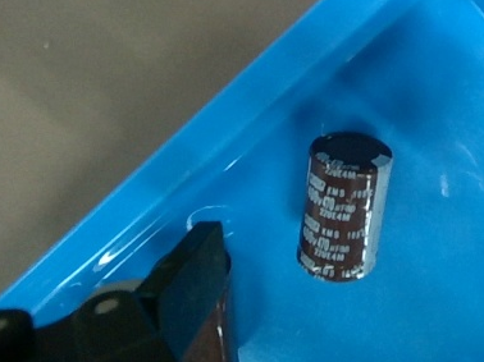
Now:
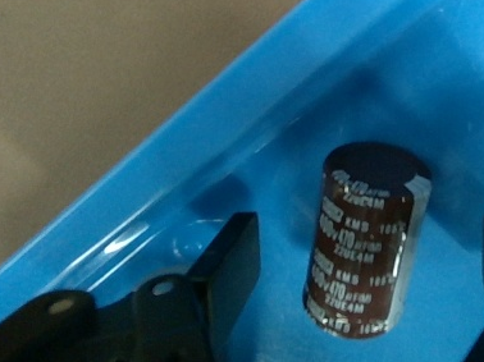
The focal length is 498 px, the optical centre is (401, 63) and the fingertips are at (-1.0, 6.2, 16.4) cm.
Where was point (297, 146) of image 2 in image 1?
[289, 136]
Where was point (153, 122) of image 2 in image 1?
[171, 123]
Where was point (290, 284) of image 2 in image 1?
[285, 248]
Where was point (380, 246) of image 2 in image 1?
[354, 208]
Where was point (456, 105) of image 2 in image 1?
[409, 100]
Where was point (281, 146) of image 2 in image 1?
[277, 136]
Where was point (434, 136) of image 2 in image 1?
[394, 124]
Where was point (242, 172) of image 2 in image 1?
[247, 158]
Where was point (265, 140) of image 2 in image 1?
[264, 132]
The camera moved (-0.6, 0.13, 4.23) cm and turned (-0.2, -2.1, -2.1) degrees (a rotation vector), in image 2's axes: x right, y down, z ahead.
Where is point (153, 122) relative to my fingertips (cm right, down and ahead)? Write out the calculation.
In image 1: (171, 123)
Lens distortion: small
Without the rotation = (171, 123) rotated by (0.2, 2.1, 2.1) degrees = (191, 112)
Disparity in x = 191 - 153 = 38 px
Pixels from centre = 191 - 401 = -210 px
Depth = (focal length * move right - pixels from centre * move ahead) / disparity = (498 * (-0.6) - (-210) * 4.23) / 38 = (-298.8 - (-888.3)) / 38 = 589.5 / 38 = 15.5 cm
Right of the camera = (x - centre x) * depth / focal length = (153 - 401) * 15.5 / 498 = -7.7 cm
Down from the camera = (y - centre y) * depth / focal length = (122 - 63) * 15.5 / 498 = 1.8 cm
Offset = (right, down, depth) - fingertips = (-7.7, 1.8, 15.5) - (-1.0, 6.2, 16.4) = (-6.7, -4.4, -0.9) cm
If I closed now, would that point be between the fingertips? no
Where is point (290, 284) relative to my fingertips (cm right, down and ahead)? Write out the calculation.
In image 1: (285, 248)
Lens distortion: small
Without the rotation = (285, 248) rotated by (0.2, 2.1, 2.1) degrees = (298, 241)
Disparity in y = 241 - 284 = -43 px
Pixels from centre = 241 - 63 = 178 px
Depth = (focal length * move down - pixels from centre * move ahead) / disparity = (498 * 0.13 - 178 * 4.23) / (-43) = (64.74 - 752.94) / (-43) = -688.2 / (-43) = 16.0 cm
Right of the camera = (x - centre x) * depth / focal length = (290 - 401) * 16.0 / 498 = -3.6 cm
Down from the camera = (y - centre y) * depth / focal length = (284 - 63) * 16.0 / 498 = 7.1 cm
Offset = (right, down, depth) - fingertips = (-3.6, 7.1, 16.0) - (-1.0, 6.2, 16.4) = (-2.6, 0.9, -0.4) cm
If I closed now, would that point be between the fingertips? maybe
